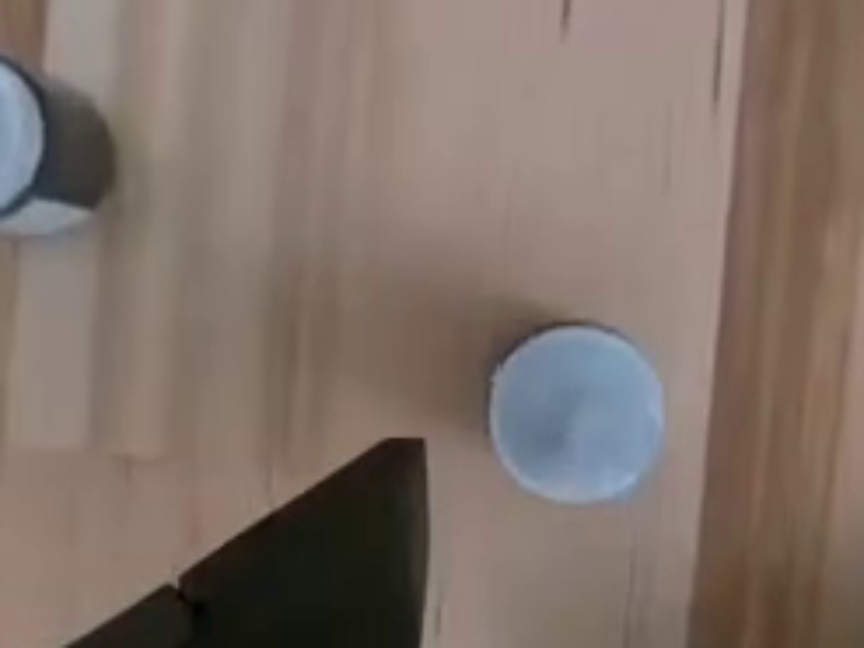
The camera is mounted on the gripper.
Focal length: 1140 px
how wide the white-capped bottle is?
About 1.7 cm

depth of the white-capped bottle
About 11.1 cm

